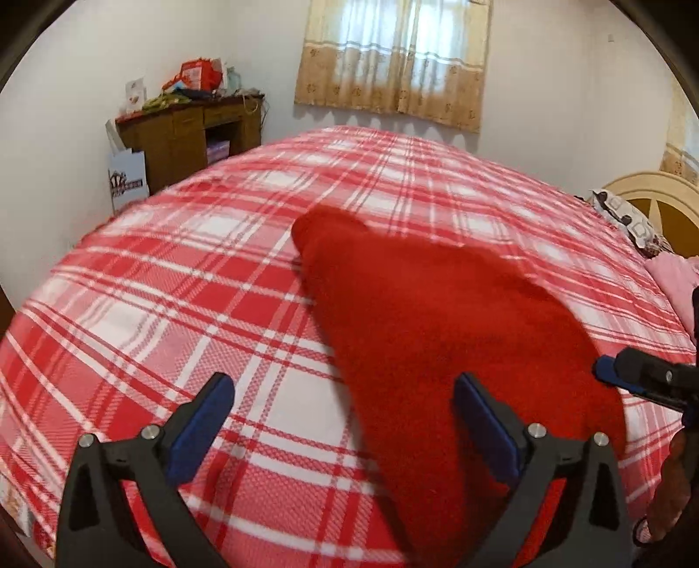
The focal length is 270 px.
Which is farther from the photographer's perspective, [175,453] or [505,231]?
[505,231]

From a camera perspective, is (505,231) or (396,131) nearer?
(505,231)

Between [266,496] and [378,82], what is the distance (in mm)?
2303

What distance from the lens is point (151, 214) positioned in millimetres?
298

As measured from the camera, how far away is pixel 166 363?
0.14 metres

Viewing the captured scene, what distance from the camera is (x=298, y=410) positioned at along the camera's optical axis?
0.472ft

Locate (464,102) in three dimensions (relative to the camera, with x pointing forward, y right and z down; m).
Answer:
(1.489, 0.946, -1.505)

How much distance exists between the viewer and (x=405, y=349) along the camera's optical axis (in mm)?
128

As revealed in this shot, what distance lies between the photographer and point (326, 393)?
0.508ft

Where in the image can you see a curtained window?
(393, 57)

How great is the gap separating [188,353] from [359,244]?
13.8cm

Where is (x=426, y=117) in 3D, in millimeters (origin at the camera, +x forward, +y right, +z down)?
(1665, 657, -1403)

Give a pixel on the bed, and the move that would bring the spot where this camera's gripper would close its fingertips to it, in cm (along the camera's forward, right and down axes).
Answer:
(153,284), offset (6.4, -16.7, -4.7)

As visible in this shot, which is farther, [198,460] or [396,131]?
[396,131]

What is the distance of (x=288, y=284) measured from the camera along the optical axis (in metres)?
0.22

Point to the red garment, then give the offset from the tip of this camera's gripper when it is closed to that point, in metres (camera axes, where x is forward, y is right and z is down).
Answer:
[437, 332], offset (-0.002, 0.049, -0.017)

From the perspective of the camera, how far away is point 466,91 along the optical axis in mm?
1422

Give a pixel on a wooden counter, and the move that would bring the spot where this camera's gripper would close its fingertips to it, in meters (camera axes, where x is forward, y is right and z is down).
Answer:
(192, 131), offset (1.109, -0.928, -1.071)

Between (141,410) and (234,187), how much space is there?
351mm

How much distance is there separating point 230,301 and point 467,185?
596 mm

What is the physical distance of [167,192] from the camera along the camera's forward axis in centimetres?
35.4
